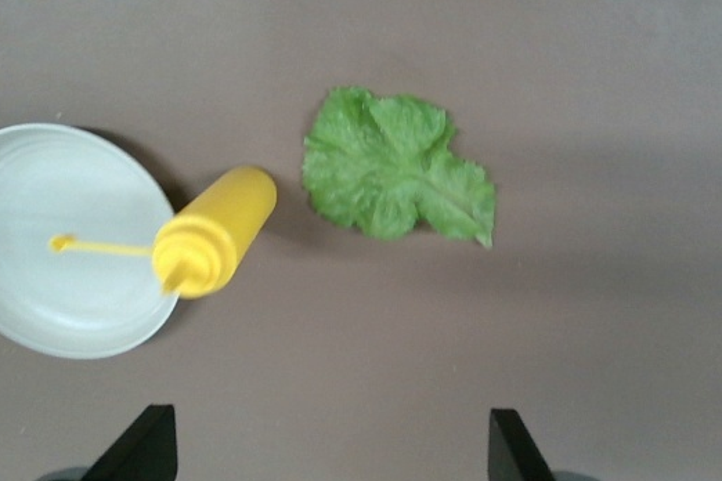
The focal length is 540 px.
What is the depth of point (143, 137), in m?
0.419
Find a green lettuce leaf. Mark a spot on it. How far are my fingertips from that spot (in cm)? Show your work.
Where the fingertips would meet: pixel (337, 420), depth ≈ 16.4 cm
Green lettuce leaf: pixel (383, 172), depth ≈ 40.9 cm
Ahead = object depth - fingertip depth = 40.9 - 16.4 = 24.5 cm
Right of the fingertips ≈ 1.9 cm
Down from the fingertips ≈ -10.1 cm
Straight-line distance = √(ahead² + right² + down²) = √(24.5² + 1.9² + (-10.1)²) = 26.6 cm
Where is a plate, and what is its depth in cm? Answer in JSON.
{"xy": [32, 183], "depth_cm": 42.5}
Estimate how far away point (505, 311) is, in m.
0.460
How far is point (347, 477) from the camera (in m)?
0.520
